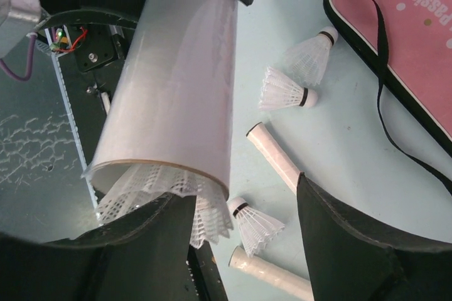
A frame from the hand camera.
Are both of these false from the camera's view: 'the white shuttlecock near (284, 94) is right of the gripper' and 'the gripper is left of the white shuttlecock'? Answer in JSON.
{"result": "no"}
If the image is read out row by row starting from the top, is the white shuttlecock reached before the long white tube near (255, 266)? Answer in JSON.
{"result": "yes"}
